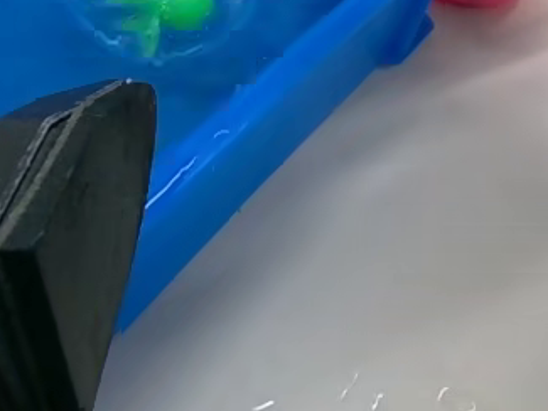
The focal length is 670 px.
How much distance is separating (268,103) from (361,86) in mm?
117

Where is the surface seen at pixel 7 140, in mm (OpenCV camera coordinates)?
(-27, -7, 69)

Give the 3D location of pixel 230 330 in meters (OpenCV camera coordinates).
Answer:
(-0.014, 0.040, 0.224)

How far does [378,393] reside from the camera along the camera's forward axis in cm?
22.3

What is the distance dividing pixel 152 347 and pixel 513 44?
0.240 m

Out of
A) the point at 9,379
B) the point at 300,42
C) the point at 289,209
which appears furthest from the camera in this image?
the point at 289,209

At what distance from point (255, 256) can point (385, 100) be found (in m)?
0.100

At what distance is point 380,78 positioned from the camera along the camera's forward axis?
0.975 feet

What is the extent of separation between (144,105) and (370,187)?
182 mm

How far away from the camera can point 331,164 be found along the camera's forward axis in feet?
0.878

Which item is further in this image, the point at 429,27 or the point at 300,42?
the point at 429,27

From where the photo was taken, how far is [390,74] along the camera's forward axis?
30.0 centimetres

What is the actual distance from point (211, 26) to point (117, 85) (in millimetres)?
178

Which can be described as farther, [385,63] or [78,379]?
[385,63]

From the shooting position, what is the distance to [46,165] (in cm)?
6.6

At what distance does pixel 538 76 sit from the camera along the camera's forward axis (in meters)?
0.325

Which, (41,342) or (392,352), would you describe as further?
(392,352)

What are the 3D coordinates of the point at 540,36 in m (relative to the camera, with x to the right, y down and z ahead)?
(0.146, -0.093, 0.344)

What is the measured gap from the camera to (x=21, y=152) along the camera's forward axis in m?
0.068

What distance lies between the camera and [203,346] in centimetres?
21.9

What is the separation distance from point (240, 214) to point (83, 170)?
0.178m

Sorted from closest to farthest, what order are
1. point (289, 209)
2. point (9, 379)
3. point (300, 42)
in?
point (9, 379) < point (300, 42) < point (289, 209)

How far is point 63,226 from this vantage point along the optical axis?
6.4cm
